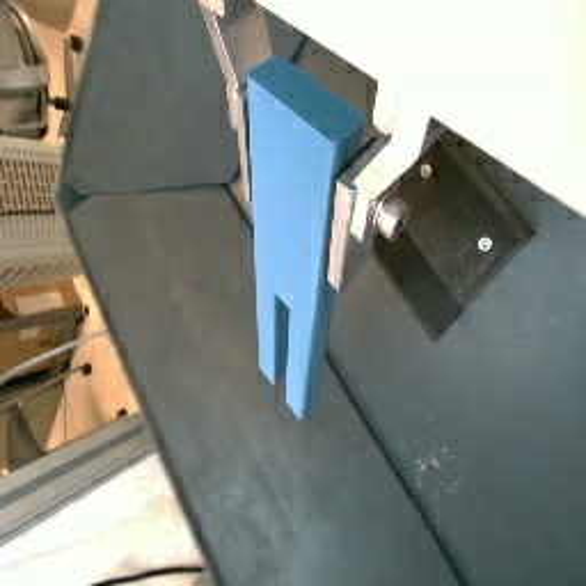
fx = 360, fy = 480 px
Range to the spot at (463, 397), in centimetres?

About 35.8cm

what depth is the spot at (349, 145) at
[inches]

About 4.2in

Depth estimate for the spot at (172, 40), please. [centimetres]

About 41.8cm

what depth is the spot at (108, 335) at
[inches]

About 17.9in

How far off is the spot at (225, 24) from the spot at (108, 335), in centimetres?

About 41.2cm

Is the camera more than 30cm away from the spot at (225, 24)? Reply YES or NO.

NO

